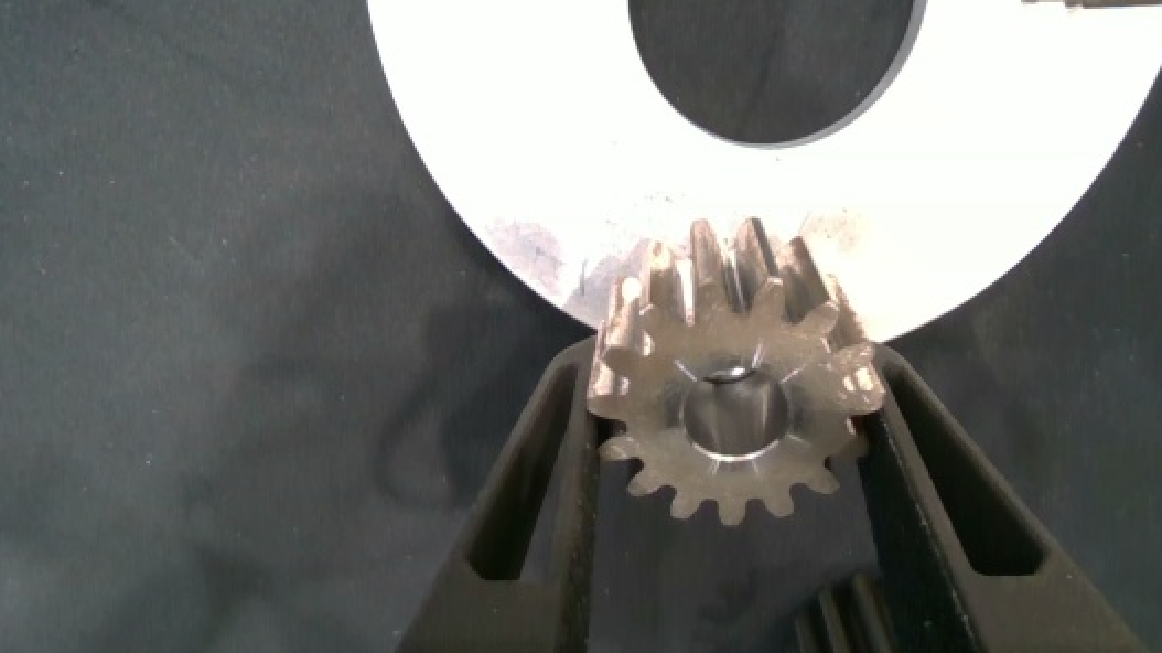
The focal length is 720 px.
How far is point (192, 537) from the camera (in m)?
0.178
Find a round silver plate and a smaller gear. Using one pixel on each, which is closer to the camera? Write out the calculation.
Round silver plate: pixel (492, 195), depth ≈ 13.3 cm
Smaller gear: pixel (728, 415), depth ≈ 10.4 cm
Comparison: 10.4 < 13.3
Answer: smaller gear
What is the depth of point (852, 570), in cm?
18.3
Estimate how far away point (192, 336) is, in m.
0.153
